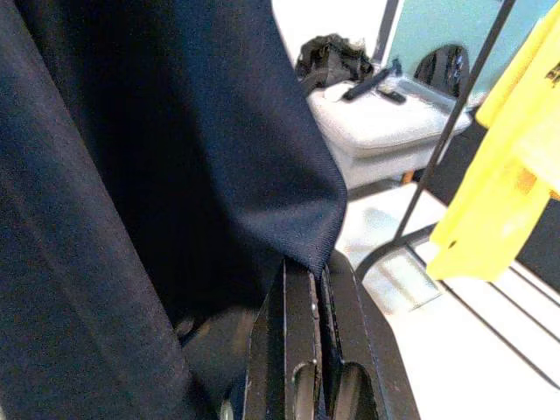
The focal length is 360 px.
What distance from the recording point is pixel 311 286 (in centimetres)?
7.9

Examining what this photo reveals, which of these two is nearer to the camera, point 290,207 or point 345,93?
point 290,207

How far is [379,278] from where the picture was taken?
38.28 inches

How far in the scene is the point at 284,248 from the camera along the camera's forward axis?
87mm

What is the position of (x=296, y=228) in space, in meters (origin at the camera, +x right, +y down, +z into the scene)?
(0.004, 0.006, 0.090)

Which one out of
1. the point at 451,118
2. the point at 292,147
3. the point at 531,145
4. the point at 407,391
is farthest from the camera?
the point at 451,118

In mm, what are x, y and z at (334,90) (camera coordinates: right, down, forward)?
(165, -347, 1064)

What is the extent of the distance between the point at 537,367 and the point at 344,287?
1006 millimetres

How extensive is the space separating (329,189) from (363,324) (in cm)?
3.6

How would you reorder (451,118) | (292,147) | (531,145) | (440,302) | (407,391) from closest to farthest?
1. (407,391)
2. (292,147)
3. (531,145)
4. (451,118)
5. (440,302)

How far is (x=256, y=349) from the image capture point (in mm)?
71

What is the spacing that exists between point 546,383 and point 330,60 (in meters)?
1.000

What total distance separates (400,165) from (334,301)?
1.075m

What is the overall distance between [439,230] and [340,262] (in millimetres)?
705

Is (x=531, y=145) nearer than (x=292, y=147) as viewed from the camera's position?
No

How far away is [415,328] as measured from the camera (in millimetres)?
874

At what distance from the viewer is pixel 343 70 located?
3.566 feet

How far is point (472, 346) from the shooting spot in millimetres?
846

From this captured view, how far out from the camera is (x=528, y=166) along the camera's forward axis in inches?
20.18

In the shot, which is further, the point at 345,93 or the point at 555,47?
the point at 345,93

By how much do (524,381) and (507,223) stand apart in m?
0.452

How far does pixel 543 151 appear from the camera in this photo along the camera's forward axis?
49.2 cm

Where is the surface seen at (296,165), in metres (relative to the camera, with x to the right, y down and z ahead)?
(0.004, -0.010, 0.091)
